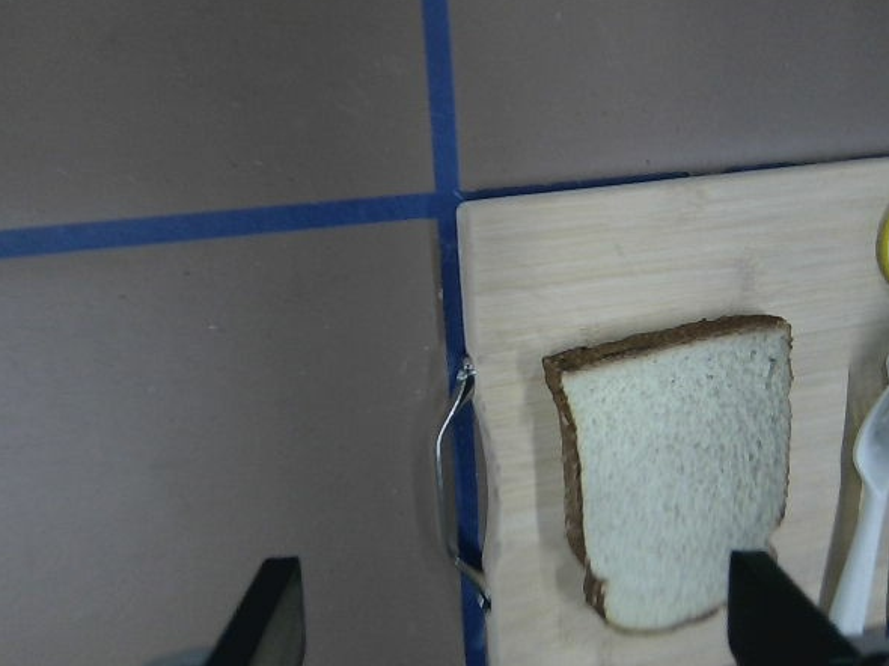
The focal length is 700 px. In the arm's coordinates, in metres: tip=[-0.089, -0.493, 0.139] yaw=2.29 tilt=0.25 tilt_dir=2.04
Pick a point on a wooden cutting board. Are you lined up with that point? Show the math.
Wooden cutting board: pixel (577, 267)
Where the gripper would land: (410, 404)
Error right in the image ≈ 0.068 m
Error up in the image ≈ 0.055 m
Image right, in the arm's axes = (cos(yaw), sin(yaw)) = (cos(2.29), sin(2.29)) = (-0.659, 0.752)
Image up, in the arm's axes = (-sin(yaw), cos(yaw)) = (-0.752, -0.659)
Move = error right · image right + error up · image up = 0.068 · (-0.659, 0.752) + 0.055 · (-0.752, -0.659) = (-0.086, 0.015) m
New position = tip + move = (-0.089, -0.493) + (-0.086, 0.015) = (-0.175, -0.478) m
Distance to move = √((-0.086)² + 0.015²) = 0.087 m
Lined up (within 0.02 m)? 0.087 ≥ 0.02, so no
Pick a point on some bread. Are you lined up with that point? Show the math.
Bread: pixel (674, 415)
Where the gripper would land: (410, 404)
Error right in the image ≈ 0.108 m
Error up in the image ≈ -0.010 m
Image right, in the arm's axes = (cos(yaw), sin(yaw)) = (cos(2.29), sin(2.29)) = (-0.659, 0.752)
Image up, in the arm's axes = (-sin(yaw), cos(yaw)) = (-0.752, -0.659)
Move = error right · image right + error up · image up = 0.108 · (-0.659, 0.752) + (-0.010) · (-0.752, -0.659) = (-0.064, 0.088) m
New position = tip + move = (-0.089, -0.493) + (-0.064, 0.088) = (-0.153, -0.405) m
Distance to move = √((-0.064)² + 0.088²) = 0.109 m
Lined up (within 0.02 m)? 0.109 ≥ 0.02, so no
